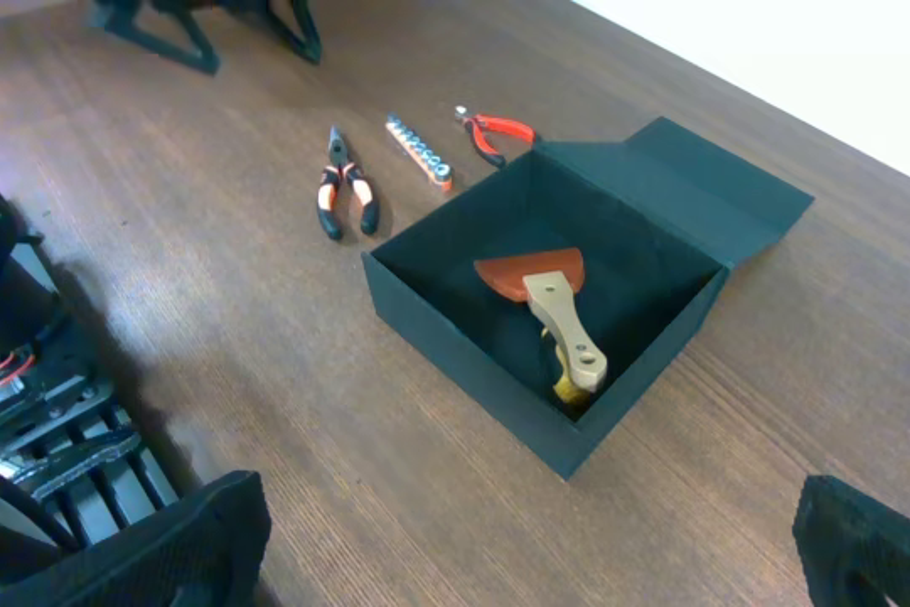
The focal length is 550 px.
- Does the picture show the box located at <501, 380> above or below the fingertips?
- Above
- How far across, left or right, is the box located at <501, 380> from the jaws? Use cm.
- 2.0 cm left
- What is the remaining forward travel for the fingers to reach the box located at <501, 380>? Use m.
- About 0.222 m
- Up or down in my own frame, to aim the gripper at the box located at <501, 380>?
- Down
